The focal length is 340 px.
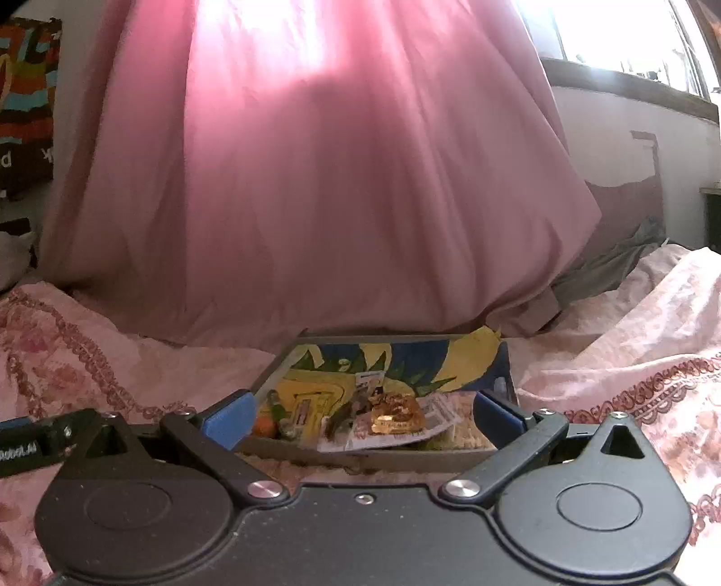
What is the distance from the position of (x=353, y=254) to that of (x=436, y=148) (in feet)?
0.89

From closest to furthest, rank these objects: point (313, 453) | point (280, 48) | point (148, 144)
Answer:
1. point (313, 453)
2. point (280, 48)
3. point (148, 144)

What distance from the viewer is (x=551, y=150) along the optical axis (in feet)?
1.58

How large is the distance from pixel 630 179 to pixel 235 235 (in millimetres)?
981

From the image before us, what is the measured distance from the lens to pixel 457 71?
19.74 inches

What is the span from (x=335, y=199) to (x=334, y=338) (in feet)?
0.97

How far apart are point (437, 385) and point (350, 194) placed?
419 millimetres

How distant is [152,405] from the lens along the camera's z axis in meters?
0.47

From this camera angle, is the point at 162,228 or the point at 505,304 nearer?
the point at 505,304

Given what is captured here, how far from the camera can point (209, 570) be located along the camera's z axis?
3.4 centimetres

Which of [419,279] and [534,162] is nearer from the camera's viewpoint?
[534,162]

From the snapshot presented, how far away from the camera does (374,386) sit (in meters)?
0.47

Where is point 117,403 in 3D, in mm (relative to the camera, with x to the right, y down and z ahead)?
(-439, 165, 465)

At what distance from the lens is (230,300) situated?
2.516 ft

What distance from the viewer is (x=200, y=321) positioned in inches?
30.37

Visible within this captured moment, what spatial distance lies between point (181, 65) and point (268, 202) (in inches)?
19.70

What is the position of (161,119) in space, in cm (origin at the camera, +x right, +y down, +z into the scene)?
(-53.2, -50.2, 65.7)

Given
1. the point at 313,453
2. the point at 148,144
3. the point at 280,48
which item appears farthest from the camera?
the point at 148,144

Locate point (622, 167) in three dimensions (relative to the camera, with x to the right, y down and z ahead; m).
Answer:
(0.641, -0.356, 0.598)

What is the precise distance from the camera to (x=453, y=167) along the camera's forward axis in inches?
20.81

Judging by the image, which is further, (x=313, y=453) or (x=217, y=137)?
(x=217, y=137)

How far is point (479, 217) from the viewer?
1.770 feet

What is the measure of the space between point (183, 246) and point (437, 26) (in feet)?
2.53
